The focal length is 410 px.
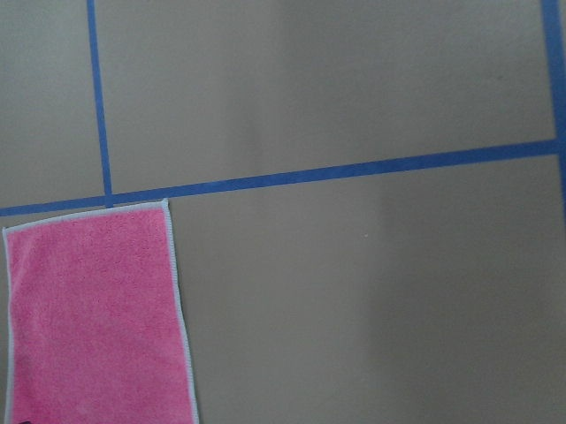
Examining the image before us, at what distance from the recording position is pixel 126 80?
0.406 m

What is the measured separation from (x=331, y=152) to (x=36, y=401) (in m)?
0.441

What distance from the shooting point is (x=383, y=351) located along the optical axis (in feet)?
1.035

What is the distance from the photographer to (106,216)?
41.9 cm

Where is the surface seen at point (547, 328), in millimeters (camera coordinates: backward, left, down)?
(-272, -177, 79)

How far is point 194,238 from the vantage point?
38.0 cm

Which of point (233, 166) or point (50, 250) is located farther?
point (50, 250)

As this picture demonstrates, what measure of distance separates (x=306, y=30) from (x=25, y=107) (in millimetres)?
342

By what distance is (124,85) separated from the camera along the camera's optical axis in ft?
1.336

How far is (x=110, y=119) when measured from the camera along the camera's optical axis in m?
0.416

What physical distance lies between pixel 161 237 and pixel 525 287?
1.004 feet

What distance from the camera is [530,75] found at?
272mm

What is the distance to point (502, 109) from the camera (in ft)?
0.914

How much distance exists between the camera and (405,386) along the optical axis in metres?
0.310

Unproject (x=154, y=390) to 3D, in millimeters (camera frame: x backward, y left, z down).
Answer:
(-398, 126, 177)

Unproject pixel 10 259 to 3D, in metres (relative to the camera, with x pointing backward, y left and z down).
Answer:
(-0.480, 0.323, 0.058)

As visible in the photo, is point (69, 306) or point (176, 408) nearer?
point (176, 408)

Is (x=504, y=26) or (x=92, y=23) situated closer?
(x=504, y=26)

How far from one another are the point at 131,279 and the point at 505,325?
12.98 inches

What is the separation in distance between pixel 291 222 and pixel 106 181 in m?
0.208

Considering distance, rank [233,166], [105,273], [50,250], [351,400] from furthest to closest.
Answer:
[50,250] → [105,273] → [233,166] → [351,400]

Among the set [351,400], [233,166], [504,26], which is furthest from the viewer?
[233,166]

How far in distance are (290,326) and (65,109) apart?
0.333 meters
